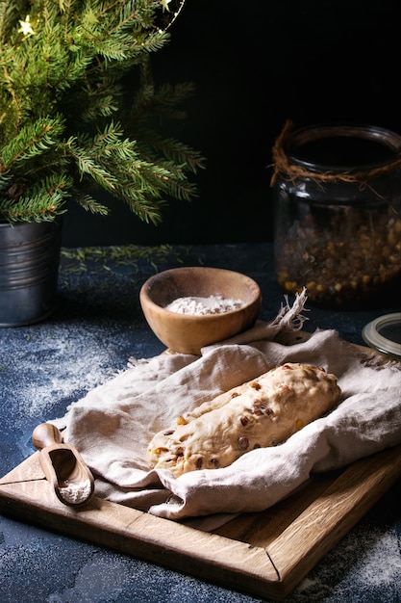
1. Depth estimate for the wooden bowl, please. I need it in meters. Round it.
approx. 1.5 m
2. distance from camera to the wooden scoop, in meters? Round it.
approx. 1.4 m
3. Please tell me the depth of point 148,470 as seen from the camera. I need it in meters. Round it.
approx. 1.4 m
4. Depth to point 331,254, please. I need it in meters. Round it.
approx. 1.7 m
